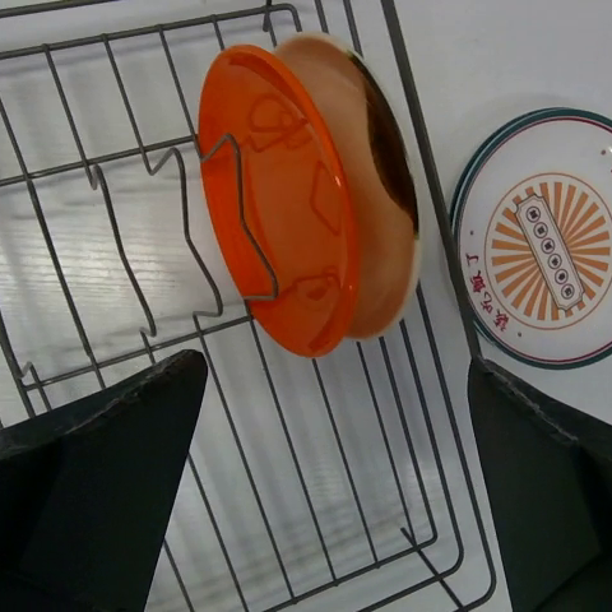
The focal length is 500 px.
How far past the fingertips, in the pointing direction, is the orange plate @ (272, 105)?
(1) 5 in (2) 9 in
1
Tell me whether the orange plate @ (272, 105) is left or right of the end effector.
(1) right (2) left
2
For the next grasp on the cream plate @ (564, 222), shift left or shift right?
(1) right (2) left
1
How much approach distance remains between the fingertips and the cream plate @ (564, 222)?
(1) 8 in (2) 16 in
1
